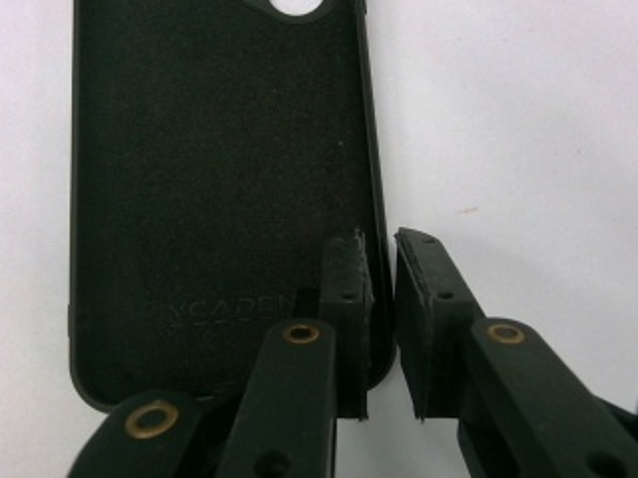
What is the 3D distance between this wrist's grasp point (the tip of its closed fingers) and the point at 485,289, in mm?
31

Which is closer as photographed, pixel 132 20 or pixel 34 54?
pixel 132 20

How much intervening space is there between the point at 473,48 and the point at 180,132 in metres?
0.087

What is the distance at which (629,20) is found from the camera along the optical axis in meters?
0.124

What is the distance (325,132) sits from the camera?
0.333ft

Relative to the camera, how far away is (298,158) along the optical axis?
100 millimetres

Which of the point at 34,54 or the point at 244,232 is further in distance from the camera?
the point at 34,54

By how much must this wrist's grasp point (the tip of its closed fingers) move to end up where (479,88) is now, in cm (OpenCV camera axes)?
(3.2, -5.0, 1.1)

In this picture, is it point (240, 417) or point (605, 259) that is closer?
point (240, 417)

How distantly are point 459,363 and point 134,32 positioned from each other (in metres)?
0.104

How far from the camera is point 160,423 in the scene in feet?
0.186

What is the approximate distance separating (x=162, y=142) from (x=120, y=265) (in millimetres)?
29

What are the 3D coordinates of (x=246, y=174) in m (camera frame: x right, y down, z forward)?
(-0.016, -0.015, 0.100)

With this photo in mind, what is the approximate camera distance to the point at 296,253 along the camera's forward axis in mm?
97

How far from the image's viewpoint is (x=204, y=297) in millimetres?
96

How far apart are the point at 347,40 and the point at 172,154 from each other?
0.060m

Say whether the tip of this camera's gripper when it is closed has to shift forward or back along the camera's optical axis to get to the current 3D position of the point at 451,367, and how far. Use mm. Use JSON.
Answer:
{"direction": "back", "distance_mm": 41}

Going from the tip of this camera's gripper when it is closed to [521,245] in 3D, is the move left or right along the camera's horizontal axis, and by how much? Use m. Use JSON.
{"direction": "right", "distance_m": 0.040}

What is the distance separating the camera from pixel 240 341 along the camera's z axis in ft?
0.308

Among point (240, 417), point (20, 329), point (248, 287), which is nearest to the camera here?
point (240, 417)

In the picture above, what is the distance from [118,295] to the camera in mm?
97

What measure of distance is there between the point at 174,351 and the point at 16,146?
8.0 cm

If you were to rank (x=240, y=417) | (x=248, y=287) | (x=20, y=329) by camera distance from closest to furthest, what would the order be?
(x=240, y=417)
(x=248, y=287)
(x=20, y=329)

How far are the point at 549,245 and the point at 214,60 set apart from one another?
3.89 inches

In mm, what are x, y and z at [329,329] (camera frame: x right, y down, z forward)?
(2, 14, 69)

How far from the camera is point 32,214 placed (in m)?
0.122

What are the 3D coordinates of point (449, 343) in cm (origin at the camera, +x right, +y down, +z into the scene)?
(2.2, 1.7, 7.1)
